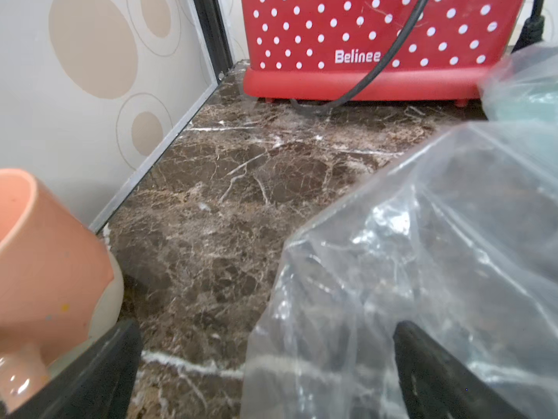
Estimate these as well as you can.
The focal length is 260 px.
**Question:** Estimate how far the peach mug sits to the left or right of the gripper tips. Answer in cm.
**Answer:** 10.6 cm left

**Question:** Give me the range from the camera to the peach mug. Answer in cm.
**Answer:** 10.8 cm

